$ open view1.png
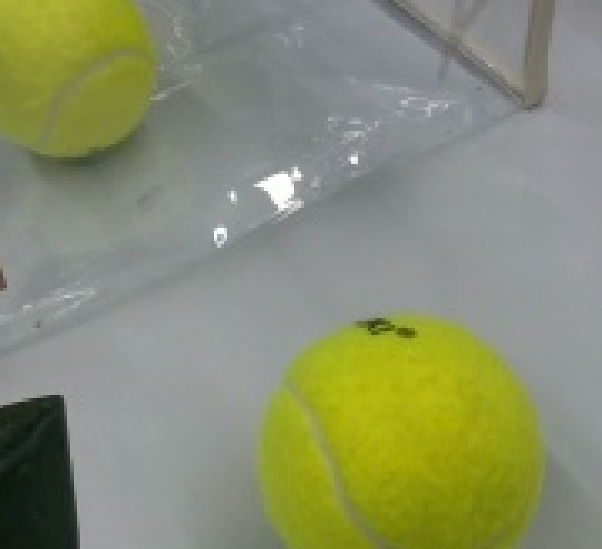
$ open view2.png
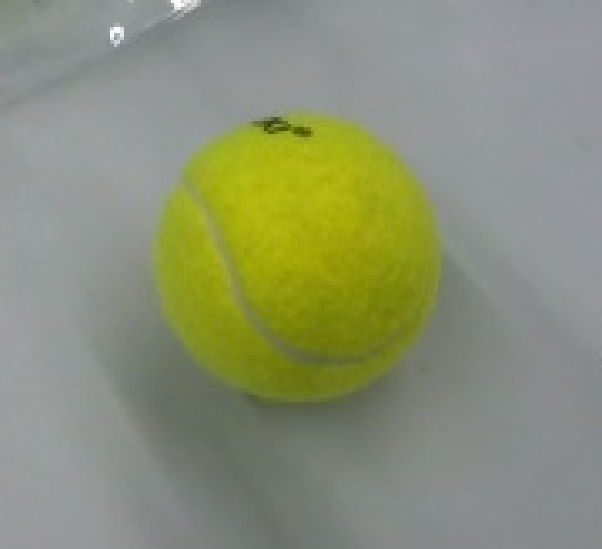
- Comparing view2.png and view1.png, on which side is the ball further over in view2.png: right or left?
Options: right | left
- left
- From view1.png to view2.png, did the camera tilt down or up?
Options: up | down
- down
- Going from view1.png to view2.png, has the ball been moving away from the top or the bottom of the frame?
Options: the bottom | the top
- the bottom
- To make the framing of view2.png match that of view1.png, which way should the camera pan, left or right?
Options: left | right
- left
